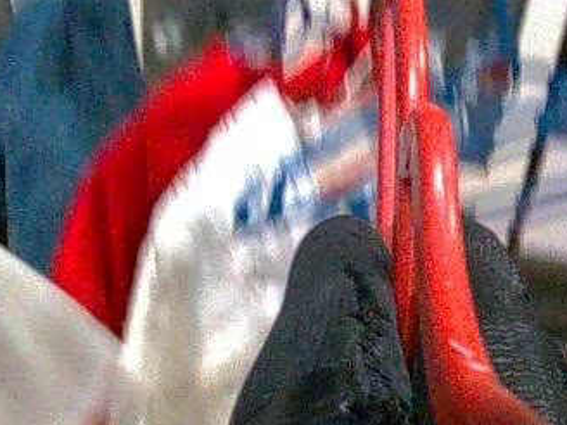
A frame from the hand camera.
Estimate the camera's range to the spot at (379, 294).
Somewhere near 2.9 inches.
Identify the one closer to the camera: the spot at (57, 33) or the spot at (443, 192).
the spot at (443, 192)
Nearer to camera: the spot at (185, 4), or the spot at (337, 273)?
The spot at (337, 273) is closer.
What's the range from the camera to the spot at (337, 234)?
Depth: 3.4 inches.
What is the distance between the camera and the spot at (356, 268)?
It's roughly 3.0 inches from the lens.
Say how far the spot at (57, 33) is from the spot at (356, 268).
Just about 21.1 inches.
